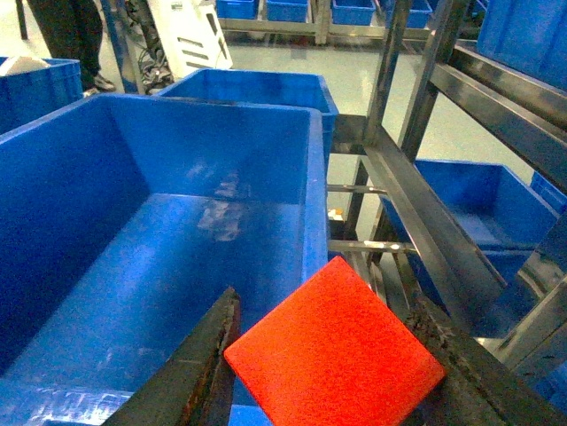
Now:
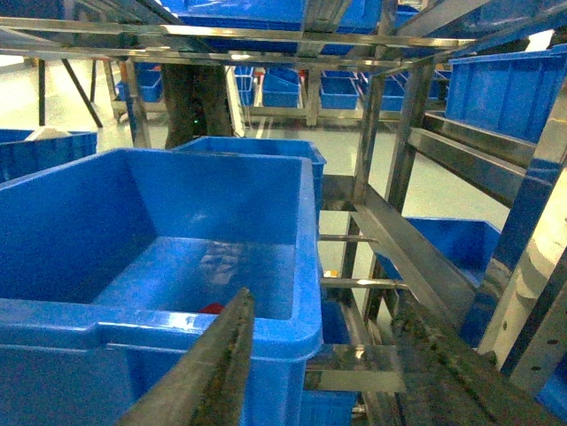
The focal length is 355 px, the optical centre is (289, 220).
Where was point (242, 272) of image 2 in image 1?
[242, 239]
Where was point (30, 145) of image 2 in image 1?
[2, 81]
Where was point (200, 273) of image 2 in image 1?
[197, 240]
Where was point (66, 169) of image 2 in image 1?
[36, 128]
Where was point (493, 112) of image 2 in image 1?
[538, 47]
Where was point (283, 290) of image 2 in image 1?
[286, 263]
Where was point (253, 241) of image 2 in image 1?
[255, 200]
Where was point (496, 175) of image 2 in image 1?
[537, 140]
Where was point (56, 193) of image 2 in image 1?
[26, 159]
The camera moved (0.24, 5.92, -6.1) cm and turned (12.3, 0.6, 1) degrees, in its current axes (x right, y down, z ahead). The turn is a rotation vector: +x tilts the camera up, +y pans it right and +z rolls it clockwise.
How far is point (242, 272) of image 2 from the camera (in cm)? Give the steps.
Match in image 1: (242, 239)
Lens distortion: small
Without the rotation = (242, 239) rotated by (-12.3, -0.6, -1) degrees = (237, 319)
Disparity in y = 319 - 272 = 47 px
Pixels from centre = 319 - 220 = 99 px
Depth = (focal length · move down - pixels from centre · move ahead) / disparity = (355 · 5.92 - 99 · (-6.1)) / 47 = (2101.6 - (-603.9)) / 47 = 2705.5 / 47 = 57.6 cm
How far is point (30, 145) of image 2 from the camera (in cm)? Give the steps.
Match in image 1: (2, 81)
Lens distortion: small
Without the rotation = (2, 81) rotated by (-12.3, -0.6, -1) degrees = (11, 167)
Disparity in y = 167 - 145 = 22 px
Pixels from centre = 167 - 220 = -53 px
Depth = (focal length · move down - pixels from centre · move ahead) / disparity = (355 · 5.92 - (-53) · (-6.1)) / 22 = (2101.6 - 323.3) / 22 = 1778.3 / 22 = 80.8 cm
